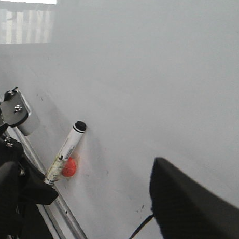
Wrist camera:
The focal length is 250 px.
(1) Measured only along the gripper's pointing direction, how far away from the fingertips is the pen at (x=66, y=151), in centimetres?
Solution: roughly 18.9 cm
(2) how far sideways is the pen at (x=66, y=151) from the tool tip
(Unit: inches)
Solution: left by 0.9 in
